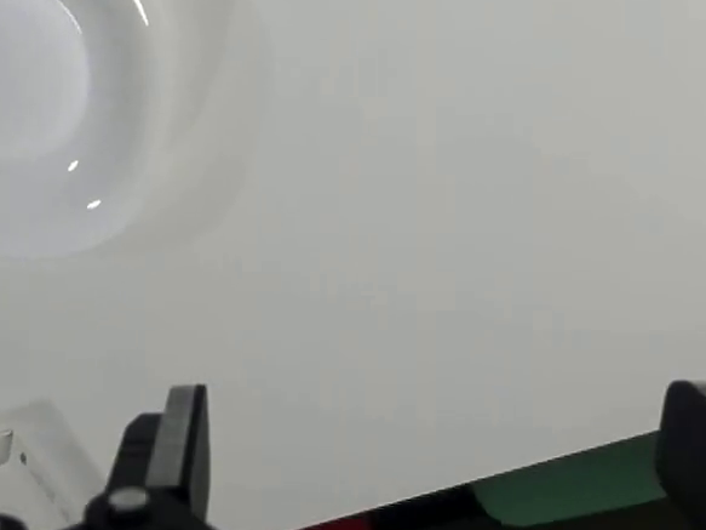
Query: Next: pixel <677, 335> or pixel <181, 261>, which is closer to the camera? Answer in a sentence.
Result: Pixel <181, 261> is nearer.
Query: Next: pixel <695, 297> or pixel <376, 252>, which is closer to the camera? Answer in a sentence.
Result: Pixel <376, 252> is nearer.
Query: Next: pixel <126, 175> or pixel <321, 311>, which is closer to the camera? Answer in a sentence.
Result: Pixel <126, 175> is nearer.
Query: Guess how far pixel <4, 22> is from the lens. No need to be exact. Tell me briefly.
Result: Estimated at 45 cm.
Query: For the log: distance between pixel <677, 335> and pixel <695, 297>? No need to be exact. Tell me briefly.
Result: Somewhere around 4 cm.
